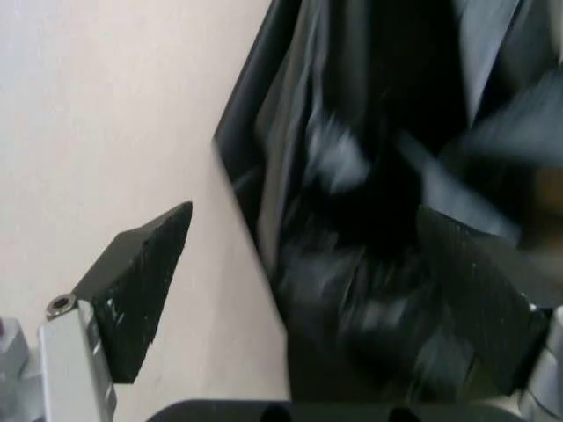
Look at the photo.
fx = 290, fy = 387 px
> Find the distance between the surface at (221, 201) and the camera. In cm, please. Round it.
The depth is 26 cm.
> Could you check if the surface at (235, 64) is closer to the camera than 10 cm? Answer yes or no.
No.
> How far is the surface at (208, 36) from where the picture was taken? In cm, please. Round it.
I'd say 22 cm.
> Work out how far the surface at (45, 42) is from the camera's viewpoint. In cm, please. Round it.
19 cm or so.
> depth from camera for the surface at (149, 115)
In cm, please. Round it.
I'd say 22 cm.
